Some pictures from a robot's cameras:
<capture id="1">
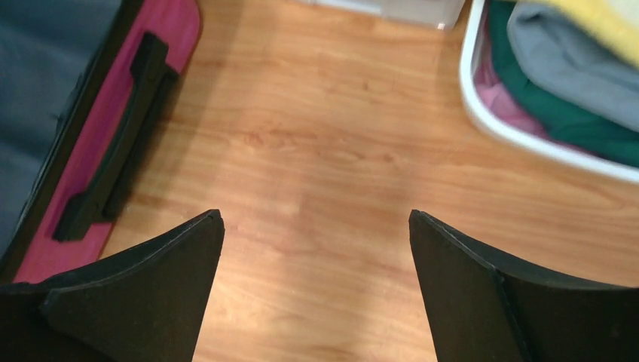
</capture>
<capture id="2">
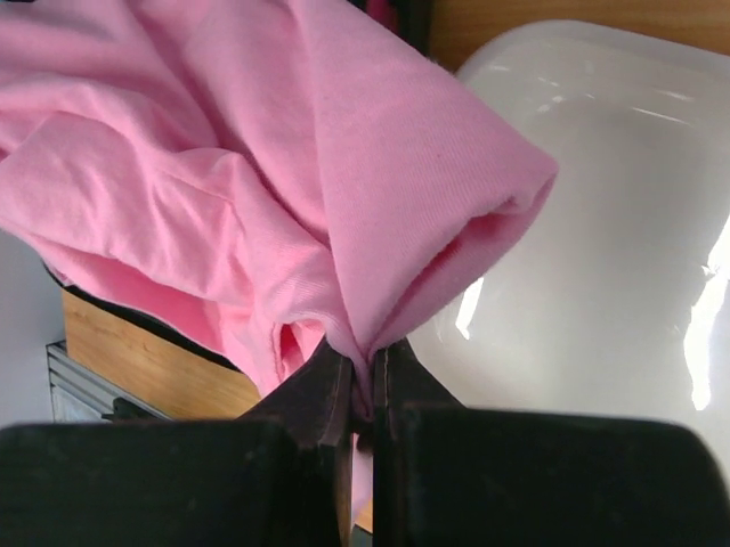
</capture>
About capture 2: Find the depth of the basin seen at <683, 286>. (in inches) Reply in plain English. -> It's roughly 12.2 inches from the lens.
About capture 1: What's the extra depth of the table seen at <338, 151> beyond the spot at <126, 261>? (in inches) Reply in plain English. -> 10.4 inches behind.
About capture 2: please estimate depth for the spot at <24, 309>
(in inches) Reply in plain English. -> Somewhere near 31.0 inches.
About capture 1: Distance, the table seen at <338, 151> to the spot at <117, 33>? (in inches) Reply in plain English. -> I get 9.0 inches.
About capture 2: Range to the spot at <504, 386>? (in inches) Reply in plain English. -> That's 15.4 inches.
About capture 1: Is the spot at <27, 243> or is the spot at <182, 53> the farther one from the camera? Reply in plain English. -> The spot at <182, 53> sits farther back.
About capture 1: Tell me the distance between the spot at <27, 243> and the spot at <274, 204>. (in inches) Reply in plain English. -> Approximately 8.4 inches.
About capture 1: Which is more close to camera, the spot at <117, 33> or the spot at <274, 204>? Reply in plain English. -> Closer: the spot at <117, 33>
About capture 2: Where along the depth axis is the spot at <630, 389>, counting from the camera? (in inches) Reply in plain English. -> Approximately 13.3 inches.
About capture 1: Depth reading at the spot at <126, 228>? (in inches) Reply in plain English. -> Maybe 14.7 inches.
